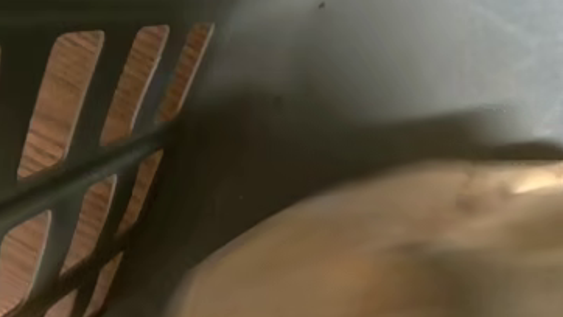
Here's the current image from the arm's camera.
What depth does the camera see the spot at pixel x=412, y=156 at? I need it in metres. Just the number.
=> 0.149
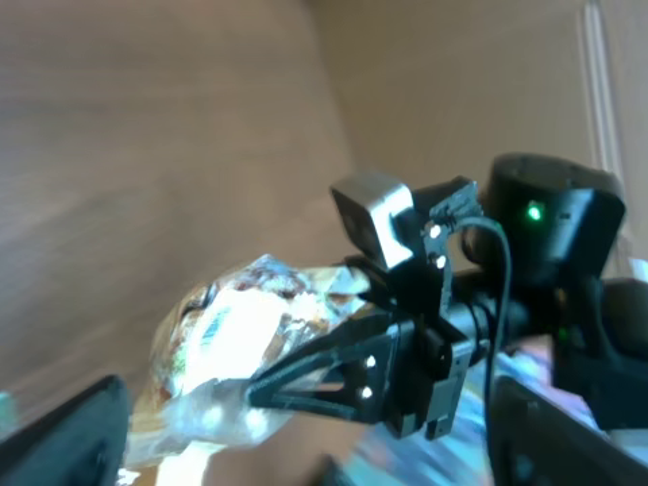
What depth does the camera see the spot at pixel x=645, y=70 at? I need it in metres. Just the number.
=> 0.700
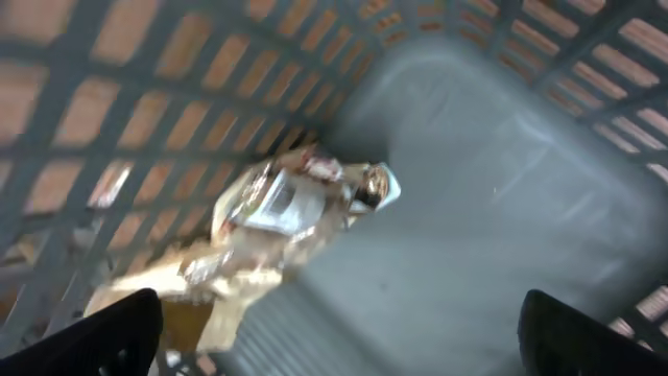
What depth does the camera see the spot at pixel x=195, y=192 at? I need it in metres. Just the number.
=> 0.202
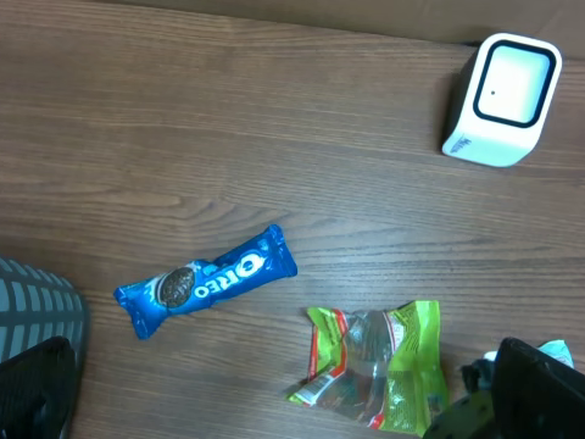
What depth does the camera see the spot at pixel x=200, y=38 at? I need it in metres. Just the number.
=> 0.512
